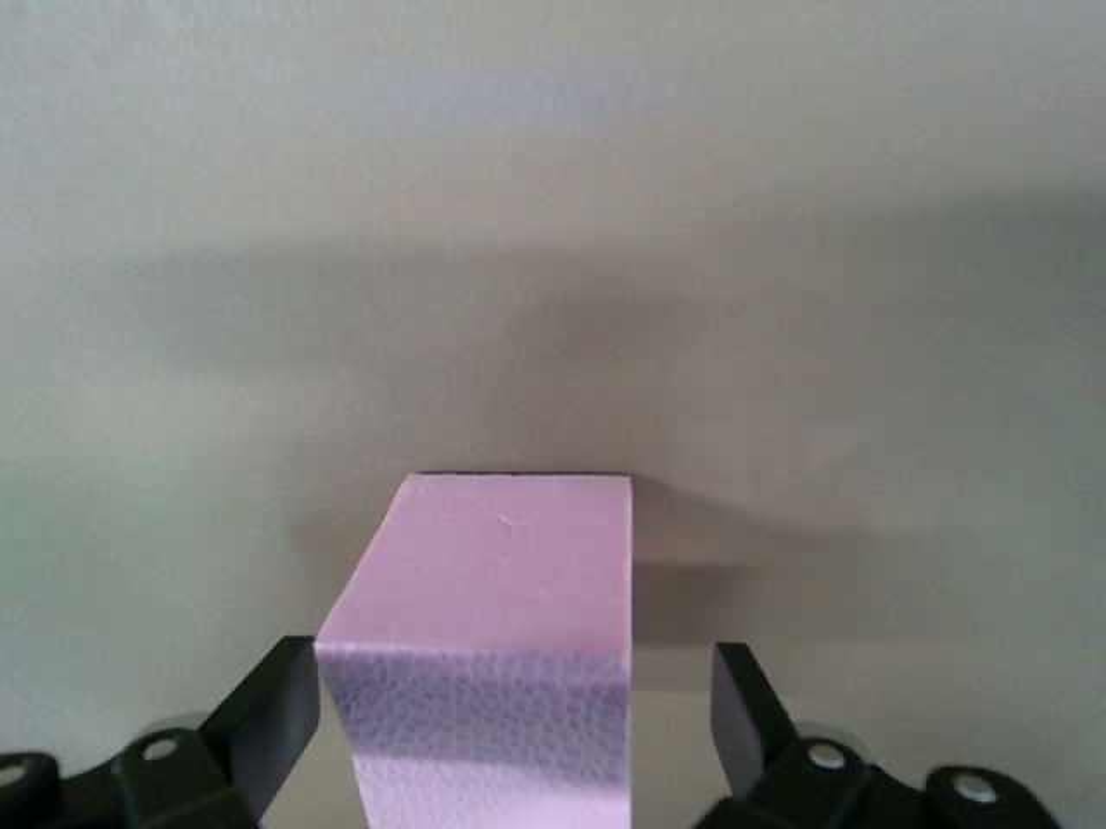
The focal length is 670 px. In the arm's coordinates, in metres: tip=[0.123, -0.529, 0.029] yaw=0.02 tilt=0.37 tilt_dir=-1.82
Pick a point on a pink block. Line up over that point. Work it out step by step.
Pink block: pixel (493, 605)
Spot straight below the gripper: (516, 675)
Offset right in the image: about 0.000 m
Offset up in the image: about 0.040 m
Image right, in the arm's axes = (cos(yaw), sin(yaw)) = (cos(0.02), sin(0.02)) = (1.000, 0.020)
Image up, in the arm's axes = (-sin(yaw), cos(yaw)) = (-0.020, 1.000)
Move = offset right * image right + offset up * image up = 0.000 * (1.000, 0.020) + 0.040 * (-0.020, 1.000) = (-0.001, 0.040) m
New position = tip + move = (0.123, -0.529) + (-0.001, 0.040) = (0.122, -0.489) m
Length of the move = sqrt((-0.001)^2 + 0.040^2) = 0.040 m
Lined up before moving (within 0.02 m)? 0.040 >= 0.02, so no
